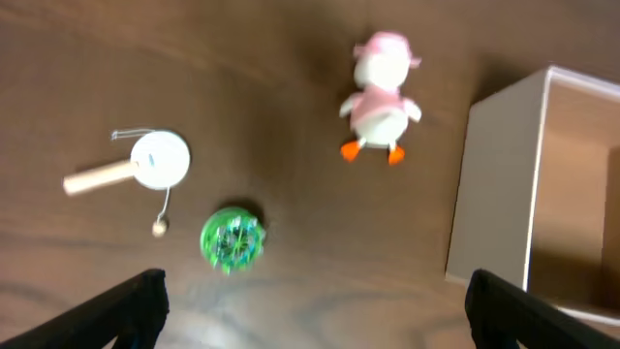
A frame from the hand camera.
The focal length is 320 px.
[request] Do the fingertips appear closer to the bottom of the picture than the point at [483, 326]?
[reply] No
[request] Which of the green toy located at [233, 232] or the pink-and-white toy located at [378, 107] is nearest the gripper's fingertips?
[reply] The green toy
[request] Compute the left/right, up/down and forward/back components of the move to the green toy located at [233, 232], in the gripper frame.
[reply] Left 6.5 cm, down 8.5 cm, forward 14.3 cm
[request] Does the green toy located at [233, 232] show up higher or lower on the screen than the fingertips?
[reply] Higher
